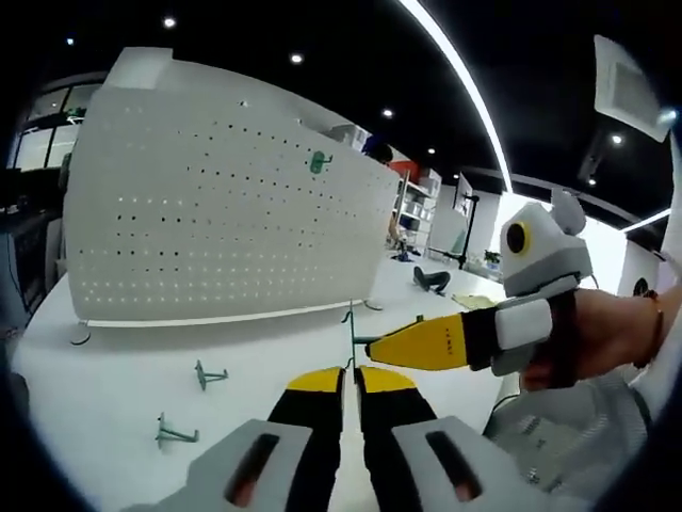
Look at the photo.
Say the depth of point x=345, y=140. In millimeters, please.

2632 millimeters.

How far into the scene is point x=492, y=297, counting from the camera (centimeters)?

104.2 centimeters.

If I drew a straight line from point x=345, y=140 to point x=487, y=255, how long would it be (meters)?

3.002 meters.

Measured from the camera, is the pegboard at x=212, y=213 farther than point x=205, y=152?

Yes.

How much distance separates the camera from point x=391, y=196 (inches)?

23.0 inches.

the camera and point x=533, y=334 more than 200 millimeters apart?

No.

